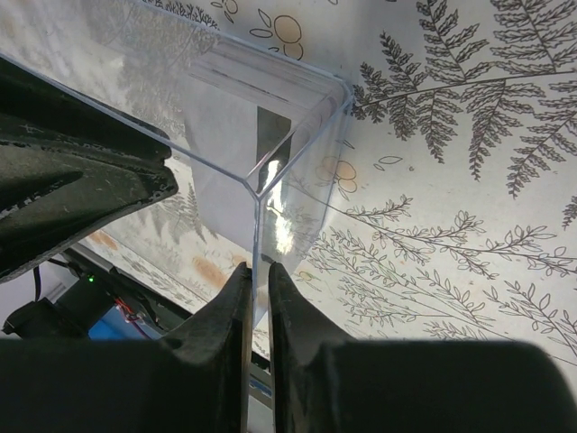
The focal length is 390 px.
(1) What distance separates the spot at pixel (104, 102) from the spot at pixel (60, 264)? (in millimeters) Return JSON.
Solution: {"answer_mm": 435}
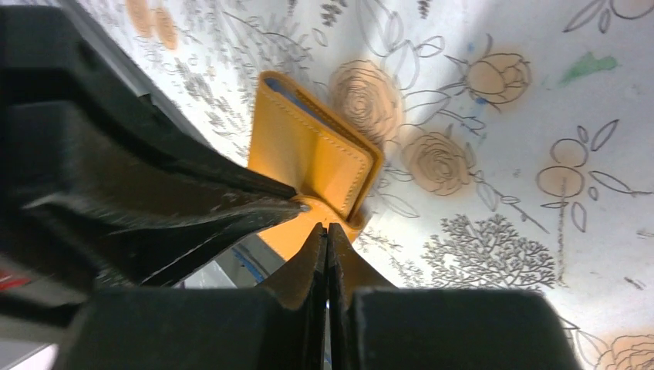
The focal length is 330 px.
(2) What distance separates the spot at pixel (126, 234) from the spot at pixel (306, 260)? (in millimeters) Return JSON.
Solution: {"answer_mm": 66}
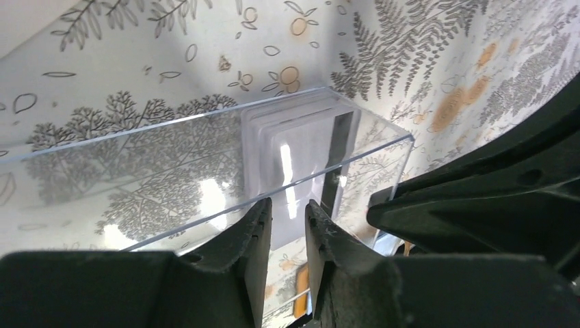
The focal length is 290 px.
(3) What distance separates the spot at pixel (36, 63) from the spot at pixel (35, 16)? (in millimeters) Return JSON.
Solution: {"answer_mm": 15}
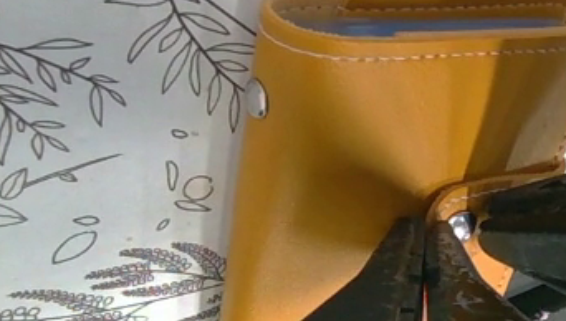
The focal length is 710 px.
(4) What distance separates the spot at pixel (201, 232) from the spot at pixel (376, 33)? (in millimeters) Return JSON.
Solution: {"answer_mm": 54}
